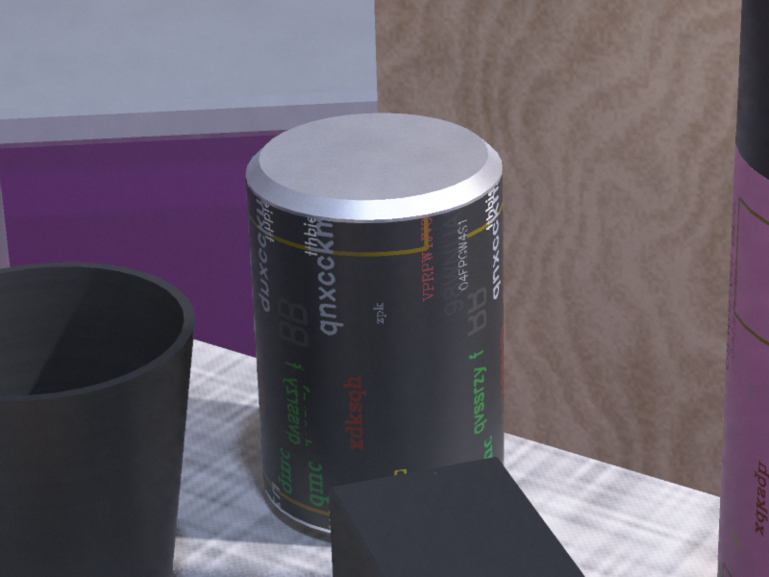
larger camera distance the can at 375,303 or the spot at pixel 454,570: the can at 375,303
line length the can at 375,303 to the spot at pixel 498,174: 5.2 centimetres
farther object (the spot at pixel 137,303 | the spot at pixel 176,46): the spot at pixel 176,46
